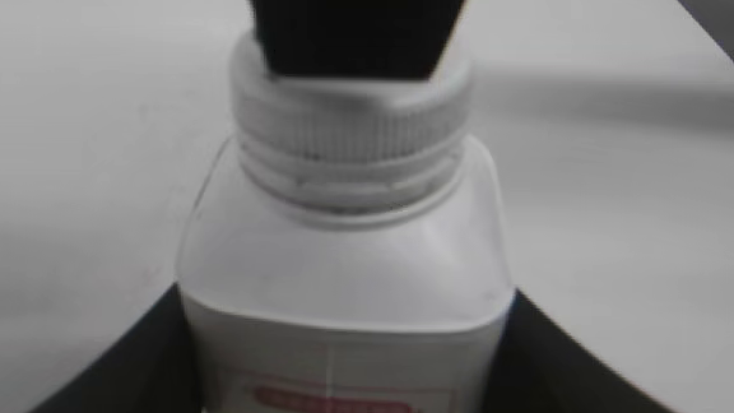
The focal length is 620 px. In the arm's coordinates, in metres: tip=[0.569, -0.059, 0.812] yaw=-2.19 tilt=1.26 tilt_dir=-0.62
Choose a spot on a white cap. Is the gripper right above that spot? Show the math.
White cap: pixel (342, 145)
Where the gripper would land: (340, 326)
Gap right in the picture ≈ 0.001 m
Gap up in the picture ≈ -0.001 m
Picture right, in the arm's axes = (cos(yaw), sin(yaw)) = (cos(-2.19), sin(-2.19)) = (-0.580, -0.814)
Picture up, in the arm's axes = (-sin(yaw), cos(yaw)) = (0.814, -0.580)
Move = gap right × picture right + gap up × picture up = 0.001 × (-0.580, -0.814) + (-0.001) × (0.814, -0.580) = (-0.001, 0.000) m
New position = tip + move = (0.569, -0.059) + (-0.001, 0.000) = (0.568, -0.059) m
Length of the move = √((-0.001)² + 0.000²) = 0.001 m
Lined up (within 0.02 m)? 0.001 < 0.02, so yes
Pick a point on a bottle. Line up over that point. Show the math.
Bottle: pixel (347, 288)
Where the gripper would land: (340, 326)
Gap right in the picture ≈ 0.001 m
Gap up in the picture ≈ -0.012 m, after correcting for the viewing angle (in raw pixels, the point is above the landing spot)
Picture right, in the arm's axes = (cos(yaw), sin(yaw)) = (cos(-2.19), sin(-2.19)) = (-0.580, -0.814)
Picture up, in the arm's axes = (-sin(yaw), cos(yaw)) = (0.814, -0.580)
Move = gap right × picture right + gap up × picture up = 0.001 × (-0.580, -0.814) + (-0.012) × (0.814, -0.580) = (-0.010, 0.006) m
New position = tip + move = (0.569, -0.059) + (-0.010, 0.006) = (0.559, -0.053) m
Length of the move = √((-0.010)² + 0.006²) = 0.012 m
Lined up before moving (within 0.02 m)? 0.012 < 0.02, so yes
